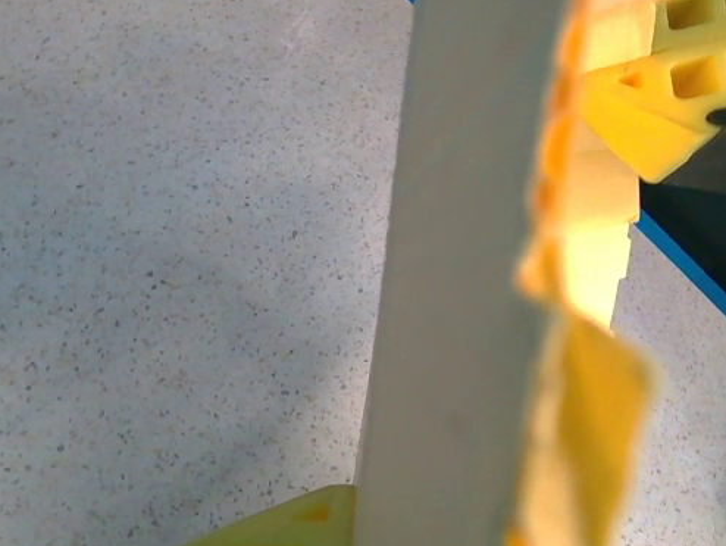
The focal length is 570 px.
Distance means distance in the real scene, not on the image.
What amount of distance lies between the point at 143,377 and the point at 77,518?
76 millimetres

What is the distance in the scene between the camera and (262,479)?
0.985ft

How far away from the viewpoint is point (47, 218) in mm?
321

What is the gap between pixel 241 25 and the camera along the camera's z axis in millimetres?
507

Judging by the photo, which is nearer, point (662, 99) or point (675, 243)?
point (662, 99)

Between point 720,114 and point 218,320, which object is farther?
point 218,320

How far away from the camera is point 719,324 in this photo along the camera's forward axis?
645 mm

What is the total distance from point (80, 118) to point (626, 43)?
0.336 metres

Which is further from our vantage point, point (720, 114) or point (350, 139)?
point (350, 139)

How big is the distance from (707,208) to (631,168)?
1.940 ft

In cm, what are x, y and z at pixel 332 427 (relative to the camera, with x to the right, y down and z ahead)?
(-1.8, 9.2, 33.8)

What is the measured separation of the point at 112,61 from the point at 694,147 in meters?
0.390

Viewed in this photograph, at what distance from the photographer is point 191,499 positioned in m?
0.277

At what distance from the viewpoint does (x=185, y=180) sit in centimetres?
38.4

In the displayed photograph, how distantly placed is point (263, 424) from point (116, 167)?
0.188 m

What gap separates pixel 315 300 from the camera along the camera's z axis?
0.383 meters

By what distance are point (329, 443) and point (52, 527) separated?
0.486ft

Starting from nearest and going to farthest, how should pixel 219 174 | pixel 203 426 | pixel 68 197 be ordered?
pixel 203 426 < pixel 68 197 < pixel 219 174

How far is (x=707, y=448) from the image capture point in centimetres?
51.1

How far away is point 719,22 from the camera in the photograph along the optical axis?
0.482 feet

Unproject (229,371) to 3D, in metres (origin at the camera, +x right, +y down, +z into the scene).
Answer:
(-0.077, 0.057, 0.325)

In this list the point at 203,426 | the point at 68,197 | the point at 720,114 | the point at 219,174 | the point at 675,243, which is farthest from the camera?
the point at 675,243

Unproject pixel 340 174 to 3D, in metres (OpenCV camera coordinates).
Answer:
(-0.019, -0.079, 0.465)
